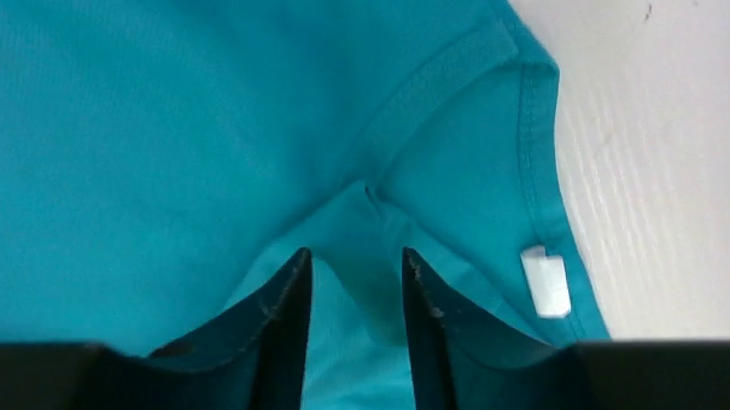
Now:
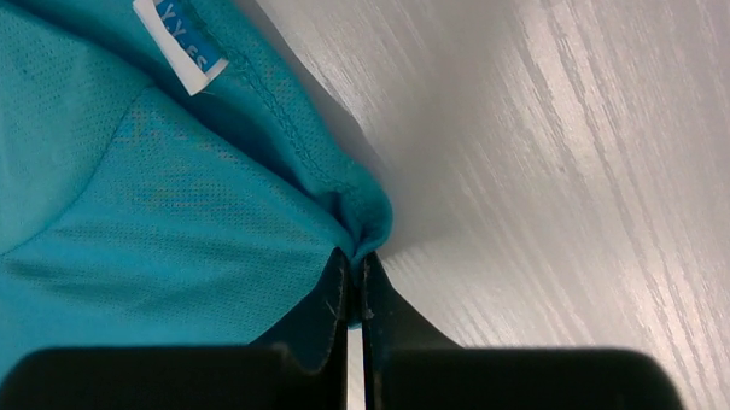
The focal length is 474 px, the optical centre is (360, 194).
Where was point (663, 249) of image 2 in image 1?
out of view
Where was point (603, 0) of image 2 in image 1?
out of view
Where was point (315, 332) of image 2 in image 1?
on the gripper
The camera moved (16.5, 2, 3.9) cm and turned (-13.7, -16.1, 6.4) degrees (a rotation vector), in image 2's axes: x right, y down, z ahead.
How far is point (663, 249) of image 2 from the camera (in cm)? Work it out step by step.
Match in image 1: out of view, so can't triangulate
Depth: about 13.2 cm
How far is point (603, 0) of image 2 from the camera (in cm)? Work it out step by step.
Match in image 1: out of view, so can't triangulate
Depth: about 10.4 cm
